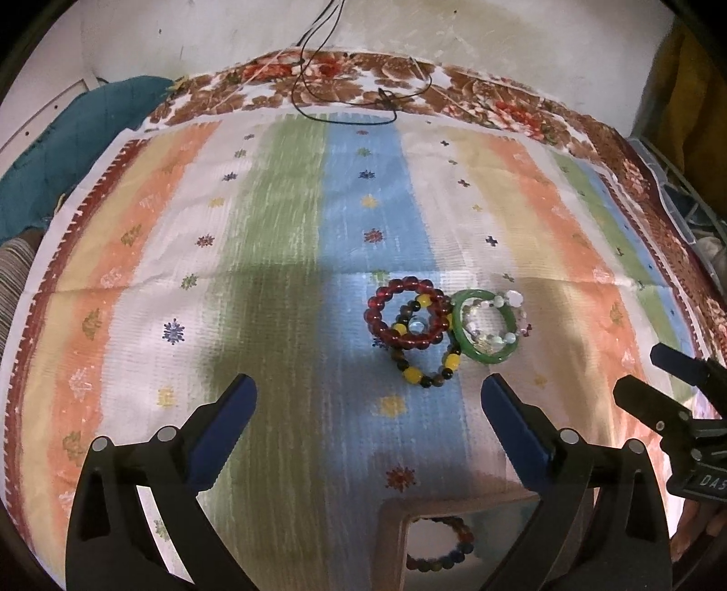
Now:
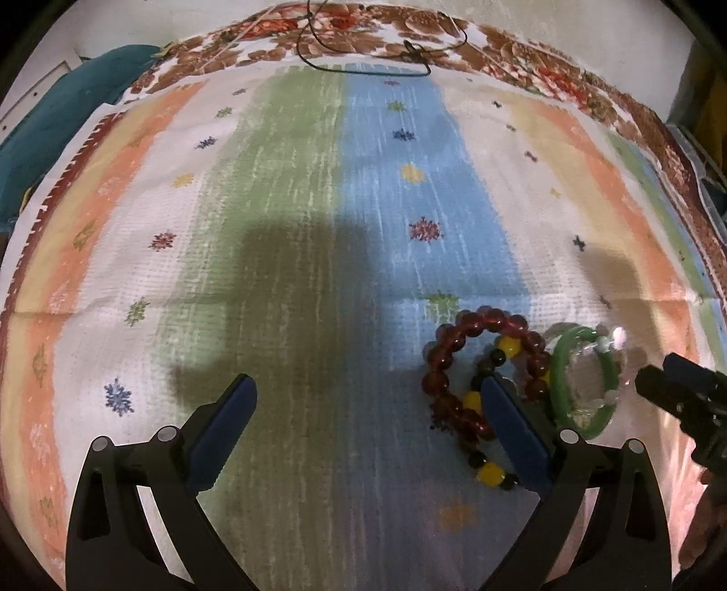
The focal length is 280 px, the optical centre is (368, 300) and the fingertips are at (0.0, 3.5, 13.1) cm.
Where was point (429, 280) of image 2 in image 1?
[373, 263]
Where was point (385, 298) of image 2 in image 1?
[346, 272]
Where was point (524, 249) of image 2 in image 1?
[440, 245]
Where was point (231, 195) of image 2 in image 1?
[251, 215]
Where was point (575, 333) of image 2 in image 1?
[475, 294]
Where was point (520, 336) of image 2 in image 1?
[429, 292]
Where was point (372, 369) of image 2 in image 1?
[336, 311]
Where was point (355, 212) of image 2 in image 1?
[330, 227]
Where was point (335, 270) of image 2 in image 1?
[318, 259]
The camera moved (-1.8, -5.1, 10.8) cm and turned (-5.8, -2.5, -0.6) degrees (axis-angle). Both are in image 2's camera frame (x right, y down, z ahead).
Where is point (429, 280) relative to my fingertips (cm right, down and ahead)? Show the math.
In image 1: (373, 263)
Lens distortion: small
Corrected for the turn = (373, 263) rotated by (5.8, 2.5, 0.6) degrees = (386, 234)
Shift in y = 234 - 280 = -46 px
Pixels from centre = 234 - 300 = -66 px
Depth = (focal length * move down - pixels from centre * move ahead) / shift = (280 * (-5.1) - (-66) * 10.8) / (-46) = (-1428 - (-712.8)) / (-46) = -715.2 / (-46) = 15.5 cm
Right of the camera = (x - centre x) * depth / focal length = (429 - 368) * 15.5 / 280 = 3.4 cm
Down from the camera = (y - centre y) * depth / focal length = (280 - 300) * 15.5 / 280 = -1.1 cm
Offset = (right, down, depth) - fingertips = (3.4, -1.1, 15.5) - (0.0, 3.5, 13.1) = (3.4, -4.6, 2.4) cm
Between the fingers? no
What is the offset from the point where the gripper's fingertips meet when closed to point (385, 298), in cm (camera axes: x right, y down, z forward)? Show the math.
In image 1: (346, 272)
Lens distortion: small
Corrected for the turn = (346, 272) rotated by (5.8, 2.5, 0.6) degrees = (358, 243)
Shift in y = 243 - 298 = -55 px
Pixels from centre = 243 - 300 = -57 px
Depth = (focal length * move down - pixels from centre * move ahead) / shift = (280 * (-5.1) - (-57) * 10.8) / (-55) = (-1428 - (-615.6)) / (-55) = -812.4 / (-55) = 14.8 cm
Right of the camera = (x - centre x) * depth / focal length = (385 - 368) * 14.8 / 280 = 0.9 cm
Down from the camera = (y - centre y) * depth / focal length = (298 - 300) * 14.8 / 280 = -0.1 cm
Offset = (right, down, depth) - fingertips = (0.9, -0.1, 14.8) - (0.0, 3.5, 13.1) = (0.9, -3.6, 1.7) cm
Between the fingers? no
